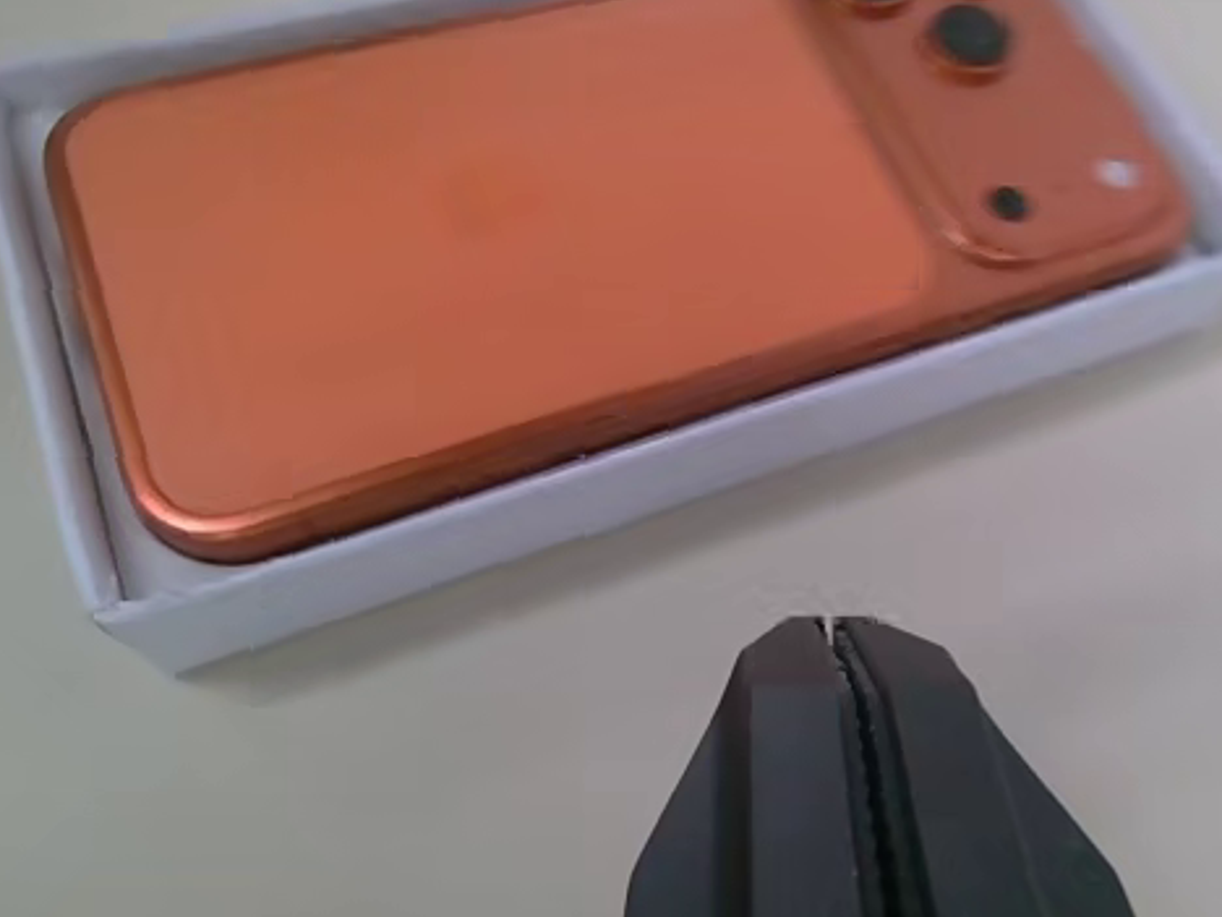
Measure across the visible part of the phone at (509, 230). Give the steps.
True span ≈ 18.2 cm
Opposite edges: (95, 353), (1097, 58)
Span in the image = √((1097 − 95)² + (353 − 58)²) = 1045 px
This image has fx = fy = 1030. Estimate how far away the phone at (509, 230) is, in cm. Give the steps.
Distance = focal length × true span ÷ span in the image = 1030 × 18.2 ÷ 1045 = 17.9 cm
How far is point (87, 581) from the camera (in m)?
0.14
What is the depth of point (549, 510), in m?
0.16
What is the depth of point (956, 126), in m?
0.19
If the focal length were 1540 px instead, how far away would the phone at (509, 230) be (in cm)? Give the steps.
Distance = focal length × true span ÷ span in the image = 1540 × 18.2 ÷ 1045 = 26.8 cm
